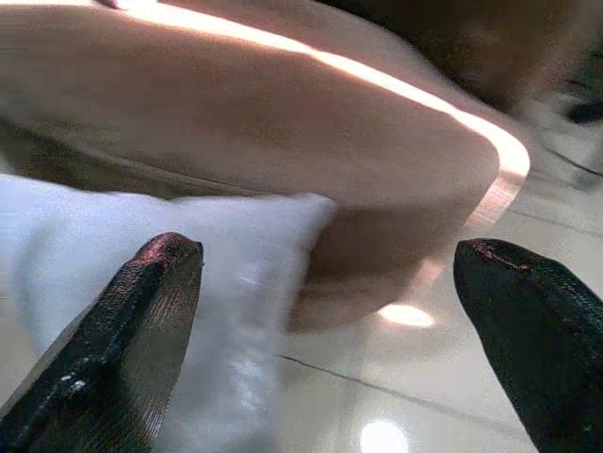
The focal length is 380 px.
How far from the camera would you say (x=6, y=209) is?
29.5cm

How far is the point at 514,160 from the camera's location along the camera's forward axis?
16.90 inches

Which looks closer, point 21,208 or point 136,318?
point 136,318

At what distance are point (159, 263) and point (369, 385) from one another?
1.928ft

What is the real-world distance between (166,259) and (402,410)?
596 millimetres

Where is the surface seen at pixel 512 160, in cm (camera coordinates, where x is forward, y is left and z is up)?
(42.6, -23.7, 7.0)

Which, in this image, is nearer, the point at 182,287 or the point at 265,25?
the point at 182,287

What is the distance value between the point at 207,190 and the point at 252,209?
0.063 meters

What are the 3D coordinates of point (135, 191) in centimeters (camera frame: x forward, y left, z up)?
(35.7, 15.6, 3.0)

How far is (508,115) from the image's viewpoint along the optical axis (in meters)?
0.458

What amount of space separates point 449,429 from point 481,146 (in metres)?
0.418

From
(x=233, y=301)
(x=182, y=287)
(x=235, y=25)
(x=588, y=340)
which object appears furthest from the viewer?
(x=235, y=25)

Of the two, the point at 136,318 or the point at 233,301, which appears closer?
the point at 136,318

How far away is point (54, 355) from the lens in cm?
5.8

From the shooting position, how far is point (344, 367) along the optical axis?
611 millimetres

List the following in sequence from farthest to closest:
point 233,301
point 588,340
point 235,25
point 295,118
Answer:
point 235,25 > point 295,118 > point 233,301 > point 588,340

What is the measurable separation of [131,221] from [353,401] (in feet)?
1.457

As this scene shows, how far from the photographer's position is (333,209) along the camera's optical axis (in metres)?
0.344

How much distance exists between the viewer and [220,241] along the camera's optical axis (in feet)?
0.911

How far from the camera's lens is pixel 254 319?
0.294 meters

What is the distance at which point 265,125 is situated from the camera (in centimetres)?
33.7

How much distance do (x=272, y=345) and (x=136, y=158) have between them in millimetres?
203

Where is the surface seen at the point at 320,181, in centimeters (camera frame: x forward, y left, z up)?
(33.5, -1.7, 3.6)
